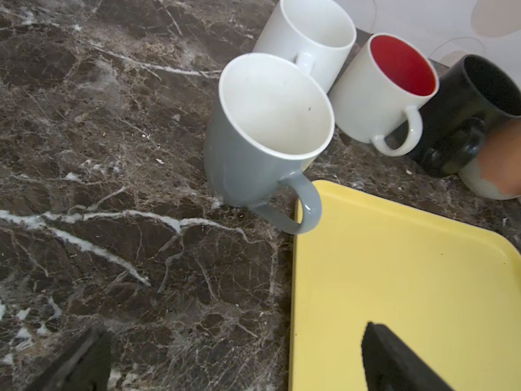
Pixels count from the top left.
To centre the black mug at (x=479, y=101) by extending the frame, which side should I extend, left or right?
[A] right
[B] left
[A] right
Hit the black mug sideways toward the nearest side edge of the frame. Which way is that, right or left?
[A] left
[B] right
[B] right
